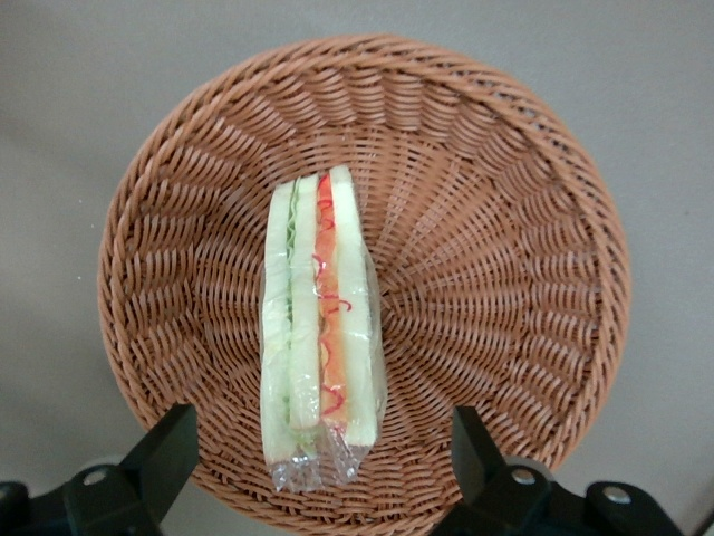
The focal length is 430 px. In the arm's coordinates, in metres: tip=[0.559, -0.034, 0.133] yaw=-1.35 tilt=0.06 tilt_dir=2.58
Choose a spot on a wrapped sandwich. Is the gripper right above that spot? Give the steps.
Wrapped sandwich: at (319, 325)
Going straight down, the gripper lands at: (331, 396)
Error right in the picture ~ -0.007 m
Error up in the picture ~ 0.023 m
Picture right, in the arm's axes = (cos(yaw), sin(yaw)) = (cos(-1.35), sin(-1.35)) = (0.219, -0.976)
Picture up, in the arm's axes = (-sin(yaw), cos(yaw)) = (0.976, 0.219)
Move = error right * picture right + error up * picture up = -0.007 * (0.219, -0.976) + 0.023 * (0.976, 0.219) = (0.021, 0.012) m
Target = tip + move = (0.559, -0.034) + (0.021, 0.012) = (0.580, -0.022) m
Length of the move = sqrt(0.021**2 + 0.012**2) = 0.024 m
Lined up (within 0.02 m)? 0.024 >= 0.02, so no
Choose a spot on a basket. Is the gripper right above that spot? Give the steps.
Basket: at (503, 222)
Going straight down, the gripper lands at: (331, 396)
Error right in the picture ~ 0.096 m
Error up in the picture ~ 0.061 m
Picture right, in the arm's axes = (cos(yaw), sin(yaw)) = (cos(-1.35), sin(-1.35)) = (0.219, -0.976)
Picture up, in the arm's axes = (-sin(yaw), cos(yaw)) = (0.976, 0.219)
Move = error right * picture right + error up * picture up = 0.096 * (0.219, -0.976) + 0.061 * (0.976, 0.219) = (0.081, -0.080) m
Target = tip + move = (0.559, -0.034) + (0.081, -0.080) = (0.640, -0.114) m
Length of the move = sqrt(0.081**2 + (-0.080)**2) = 0.114 m
Lined up (within 0.02 m)? 0.114 >= 0.02, so no
